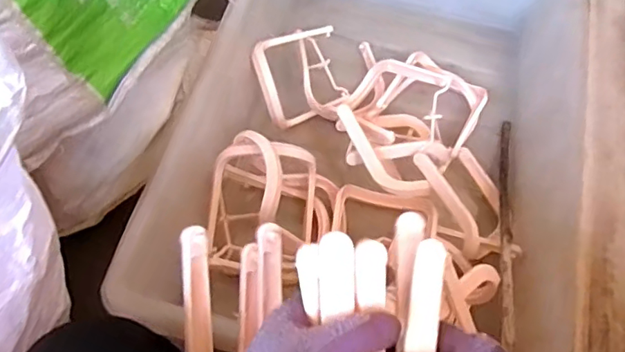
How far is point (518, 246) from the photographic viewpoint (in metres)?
0.823

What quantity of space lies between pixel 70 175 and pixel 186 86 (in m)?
0.230

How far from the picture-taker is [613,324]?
58.9cm

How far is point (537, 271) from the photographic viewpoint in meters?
0.762

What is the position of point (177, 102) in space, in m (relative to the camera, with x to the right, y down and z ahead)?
(-0.221, -0.121, 0.855)

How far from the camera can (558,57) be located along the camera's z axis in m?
0.928

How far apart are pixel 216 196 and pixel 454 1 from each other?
725mm

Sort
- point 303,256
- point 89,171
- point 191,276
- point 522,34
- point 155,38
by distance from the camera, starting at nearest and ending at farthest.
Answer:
point 303,256 → point 191,276 → point 155,38 → point 89,171 → point 522,34

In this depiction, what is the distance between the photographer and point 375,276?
1.158 ft

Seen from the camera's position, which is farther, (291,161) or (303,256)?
(291,161)

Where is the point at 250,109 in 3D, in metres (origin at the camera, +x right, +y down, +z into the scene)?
(-0.115, -0.124, 0.974)

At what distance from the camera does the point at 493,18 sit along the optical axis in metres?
1.163

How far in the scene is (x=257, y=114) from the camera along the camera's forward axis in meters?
1.001

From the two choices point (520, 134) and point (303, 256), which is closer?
point (303, 256)

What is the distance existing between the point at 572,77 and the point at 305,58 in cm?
46.7

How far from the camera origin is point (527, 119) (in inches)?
38.10

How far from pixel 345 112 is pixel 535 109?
15.12 inches

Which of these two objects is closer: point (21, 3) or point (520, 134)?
point (21, 3)

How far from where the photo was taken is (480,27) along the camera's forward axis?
3.894 feet

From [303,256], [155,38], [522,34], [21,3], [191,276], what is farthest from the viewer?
[522,34]

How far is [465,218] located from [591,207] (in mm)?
175

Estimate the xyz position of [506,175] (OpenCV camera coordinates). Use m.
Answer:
(0.350, -0.001, 0.936)

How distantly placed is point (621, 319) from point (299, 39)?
0.687 m
